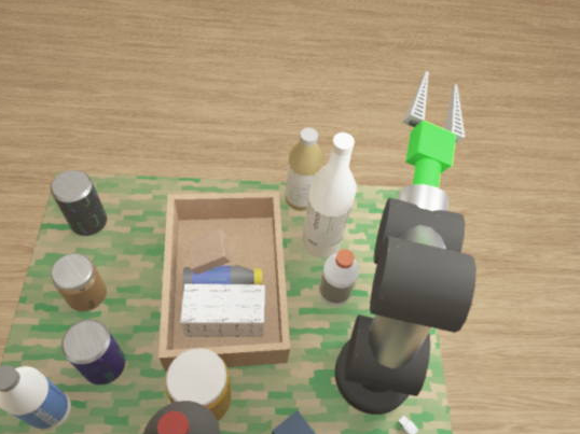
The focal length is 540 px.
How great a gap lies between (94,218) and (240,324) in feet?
1.097

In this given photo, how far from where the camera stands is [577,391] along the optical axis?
5.181 ft

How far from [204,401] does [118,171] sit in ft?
4.309

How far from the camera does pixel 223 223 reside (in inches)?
41.26

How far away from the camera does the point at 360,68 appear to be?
2262 mm

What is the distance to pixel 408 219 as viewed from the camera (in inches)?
29.32

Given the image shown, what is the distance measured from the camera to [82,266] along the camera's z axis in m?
0.881

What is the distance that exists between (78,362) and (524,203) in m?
1.669

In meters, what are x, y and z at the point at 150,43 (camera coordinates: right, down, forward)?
(-0.569, -0.711, 2.252)

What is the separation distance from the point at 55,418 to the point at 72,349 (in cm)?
11.9

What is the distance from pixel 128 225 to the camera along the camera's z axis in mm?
1037

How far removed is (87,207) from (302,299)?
40.5 centimetres

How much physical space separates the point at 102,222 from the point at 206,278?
0.235 meters

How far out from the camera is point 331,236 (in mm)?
954

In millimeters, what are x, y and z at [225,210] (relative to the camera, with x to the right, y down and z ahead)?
(-120, -12, 1028)

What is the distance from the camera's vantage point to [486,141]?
6.862 feet

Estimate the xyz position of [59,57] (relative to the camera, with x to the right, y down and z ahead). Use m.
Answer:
(-0.895, -0.623, 2.174)

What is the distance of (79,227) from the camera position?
0.990 m
